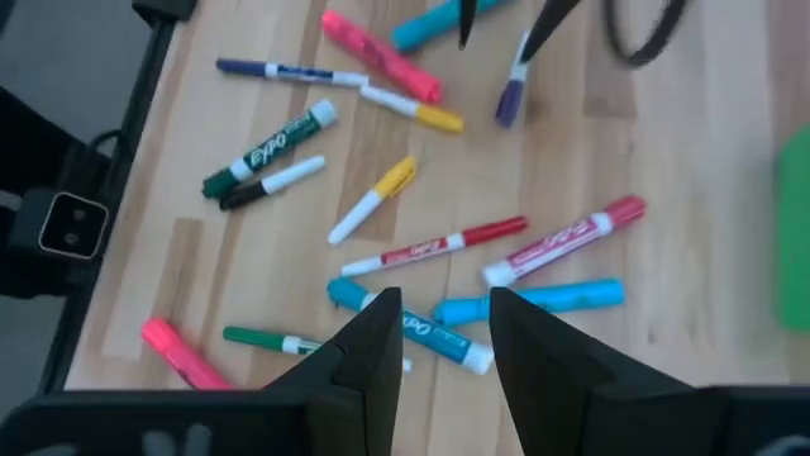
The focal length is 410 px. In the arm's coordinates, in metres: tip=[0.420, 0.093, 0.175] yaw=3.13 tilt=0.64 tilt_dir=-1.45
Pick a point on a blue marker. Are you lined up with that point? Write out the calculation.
Blue marker: pixel (424, 332)
Going straight down, the gripper lands at: (448, 327)
Offset right in the picture ~ -0.015 m
Offset up in the picture ~ -0.002 m
Picture right, in the arm's axes = (cos(yaw), sin(yaw)) = (cos(3.13), sin(3.13)) = (-1.000, 0.012)
Picture up, in the arm's axes = (-sin(yaw), cos(yaw)) = (-0.012, -1.000)
Move = offset right * picture right + offset up * picture up = -0.015 * (-1.000, 0.012) + (-0.002) * (-0.012, -1.000) = (0.015, 0.002) m
Goal = tip + move = (0.420, 0.093) + (0.015, 0.002) = (0.435, 0.095) m
Distance to move = sqrt(0.015**2 + 0.002**2) = 0.015 m
Lined up (within 0.02 m)? 0.015 < 0.02, so yes
